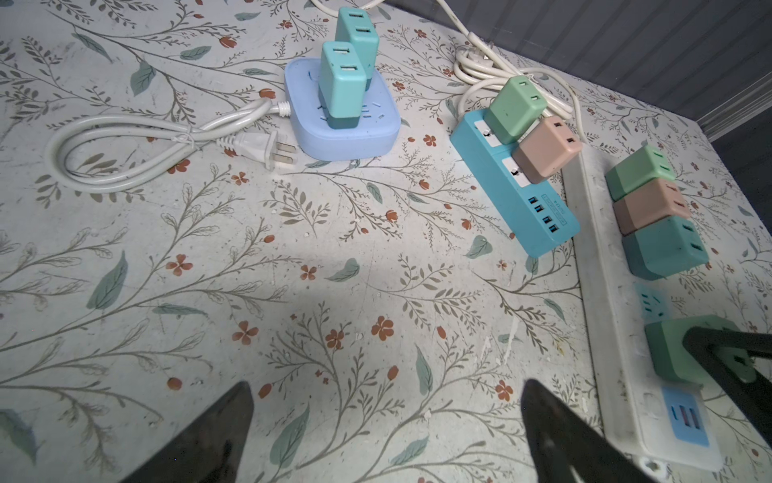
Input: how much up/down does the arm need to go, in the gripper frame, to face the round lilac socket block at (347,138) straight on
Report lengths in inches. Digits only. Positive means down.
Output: -2.3
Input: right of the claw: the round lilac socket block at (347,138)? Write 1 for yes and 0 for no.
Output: 0
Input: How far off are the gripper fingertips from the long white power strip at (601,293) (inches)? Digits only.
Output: 10.1
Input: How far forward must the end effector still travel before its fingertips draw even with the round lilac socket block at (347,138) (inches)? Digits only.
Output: 7.2
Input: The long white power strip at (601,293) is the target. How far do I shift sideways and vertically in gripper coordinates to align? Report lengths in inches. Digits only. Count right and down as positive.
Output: [8.0, 2.6]
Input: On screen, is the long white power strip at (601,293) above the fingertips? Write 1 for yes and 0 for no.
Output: 1
